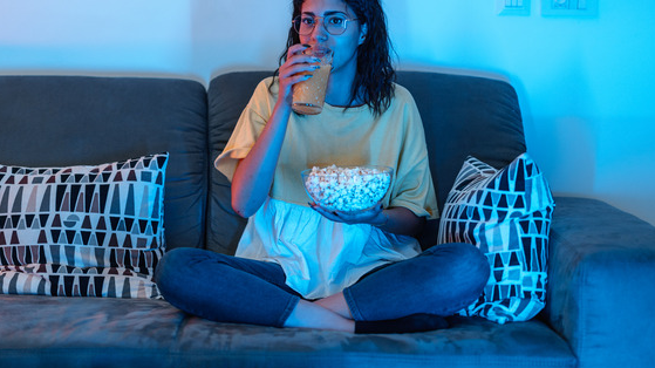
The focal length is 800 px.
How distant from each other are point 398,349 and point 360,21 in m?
0.89

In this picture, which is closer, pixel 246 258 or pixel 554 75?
pixel 246 258

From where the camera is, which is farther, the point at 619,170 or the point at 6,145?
the point at 619,170

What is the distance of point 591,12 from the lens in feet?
7.89

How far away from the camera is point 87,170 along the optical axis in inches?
78.3

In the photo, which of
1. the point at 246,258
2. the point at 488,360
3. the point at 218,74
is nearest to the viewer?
the point at 488,360

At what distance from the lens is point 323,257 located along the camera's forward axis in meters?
1.86

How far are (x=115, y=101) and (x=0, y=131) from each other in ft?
1.01

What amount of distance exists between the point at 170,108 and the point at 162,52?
30 cm

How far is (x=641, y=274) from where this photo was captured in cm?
152

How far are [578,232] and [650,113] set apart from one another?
0.89 m

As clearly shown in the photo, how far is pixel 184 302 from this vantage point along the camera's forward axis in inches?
64.3

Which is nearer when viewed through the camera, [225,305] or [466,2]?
[225,305]

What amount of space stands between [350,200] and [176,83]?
0.83 metres

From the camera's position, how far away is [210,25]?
2384 mm

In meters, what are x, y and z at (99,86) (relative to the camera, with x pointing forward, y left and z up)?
(2.16, 0.62, 0.27)

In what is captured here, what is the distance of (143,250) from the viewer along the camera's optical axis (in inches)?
76.9

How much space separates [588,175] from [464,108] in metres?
0.52

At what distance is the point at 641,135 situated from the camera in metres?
2.44

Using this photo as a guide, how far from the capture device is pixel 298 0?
206 centimetres

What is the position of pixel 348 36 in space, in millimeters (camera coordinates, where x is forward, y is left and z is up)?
(1930, -51, 356)

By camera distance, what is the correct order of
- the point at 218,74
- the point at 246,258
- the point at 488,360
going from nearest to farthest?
1. the point at 488,360
2. the point at 246,258
3. the point at 218,74

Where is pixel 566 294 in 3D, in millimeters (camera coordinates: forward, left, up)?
(1606, -477, -221)
